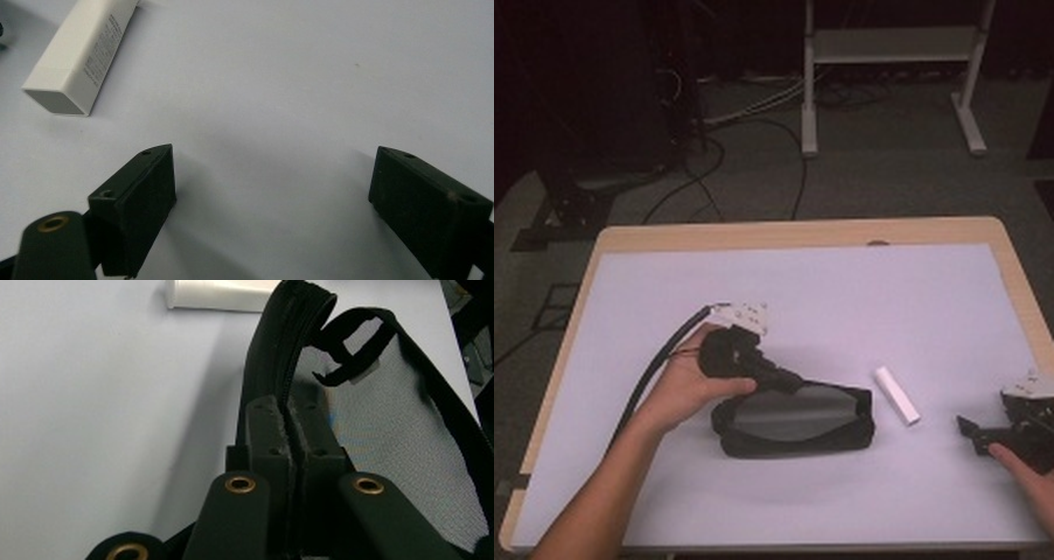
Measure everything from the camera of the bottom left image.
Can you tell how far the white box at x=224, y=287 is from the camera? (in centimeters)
Its depth is about 22.1 cm.
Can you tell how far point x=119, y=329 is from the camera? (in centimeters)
Its depth is about 20.9 cm.
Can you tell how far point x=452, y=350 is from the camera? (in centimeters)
Its depth is about 29.1 cm.
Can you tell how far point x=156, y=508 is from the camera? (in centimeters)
Its depth is about 16.6 cm.
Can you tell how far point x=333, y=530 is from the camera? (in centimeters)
Its depth is about 7.7 cm.
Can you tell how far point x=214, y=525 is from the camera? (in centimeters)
Its depth is about 6.1 cm.
